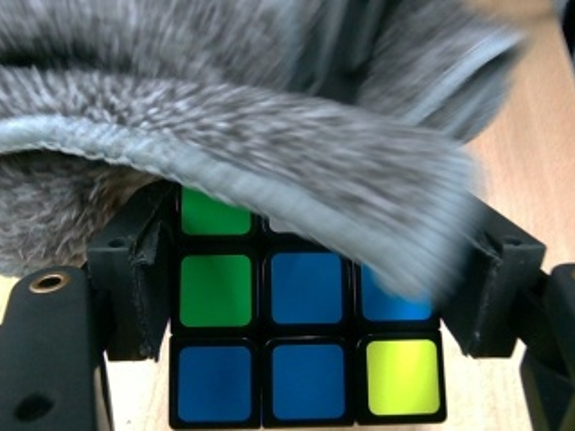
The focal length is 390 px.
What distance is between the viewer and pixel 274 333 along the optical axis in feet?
0.279

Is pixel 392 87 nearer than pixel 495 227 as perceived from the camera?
No

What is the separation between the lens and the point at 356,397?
84 mm

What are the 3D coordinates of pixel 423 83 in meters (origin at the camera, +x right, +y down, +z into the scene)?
(0.038, -0.037, 0.110)

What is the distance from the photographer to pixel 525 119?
0.205 meters

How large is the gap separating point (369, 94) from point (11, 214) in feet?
0.347

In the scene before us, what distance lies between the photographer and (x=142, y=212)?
0.272ft

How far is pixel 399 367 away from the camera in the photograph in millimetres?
84

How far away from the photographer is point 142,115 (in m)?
0.087

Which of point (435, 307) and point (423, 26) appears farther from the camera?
point (423, 26)

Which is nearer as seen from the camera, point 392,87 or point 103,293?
point 103,293

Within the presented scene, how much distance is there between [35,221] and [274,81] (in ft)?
0.250

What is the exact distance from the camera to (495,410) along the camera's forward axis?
14.3 centimetres

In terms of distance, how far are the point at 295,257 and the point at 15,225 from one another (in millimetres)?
79

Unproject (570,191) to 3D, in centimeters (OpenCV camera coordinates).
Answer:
(12.9, -1.1, 18.2)

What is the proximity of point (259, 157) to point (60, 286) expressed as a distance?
0.046 m

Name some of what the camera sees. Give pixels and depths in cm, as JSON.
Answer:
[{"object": "puzzle cube", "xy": [306, 331], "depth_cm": 8.5}]

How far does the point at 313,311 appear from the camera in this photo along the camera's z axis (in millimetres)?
86
